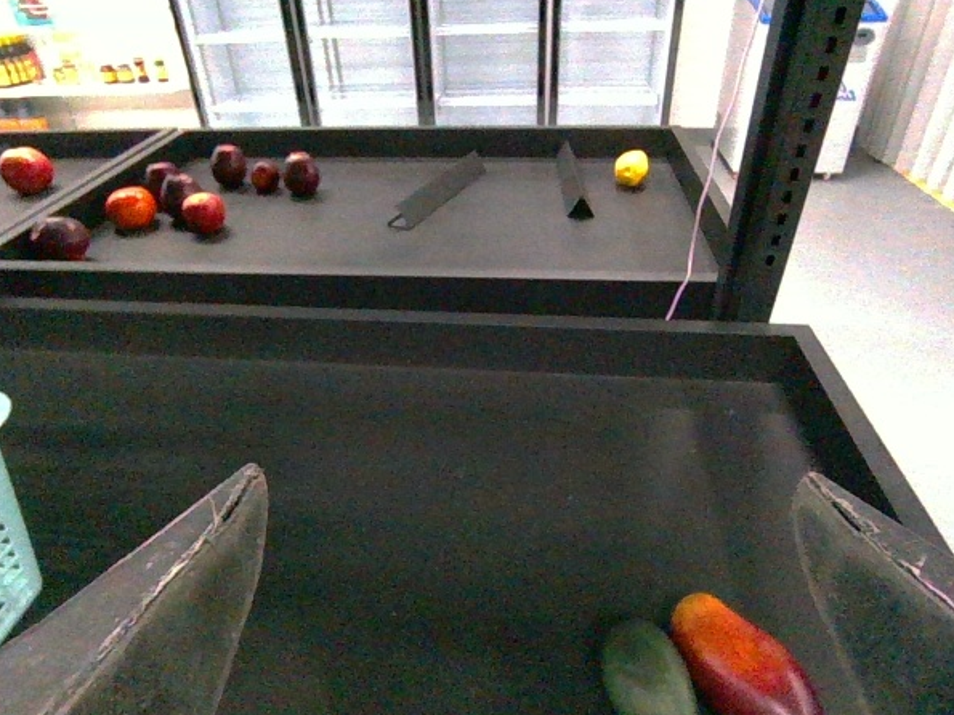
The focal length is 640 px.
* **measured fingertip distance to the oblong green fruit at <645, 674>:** 41.7 cm
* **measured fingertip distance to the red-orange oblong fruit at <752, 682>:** 43.7 cm
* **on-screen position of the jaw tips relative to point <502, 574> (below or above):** above
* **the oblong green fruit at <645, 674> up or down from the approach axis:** down
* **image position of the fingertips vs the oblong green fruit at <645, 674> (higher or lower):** higher
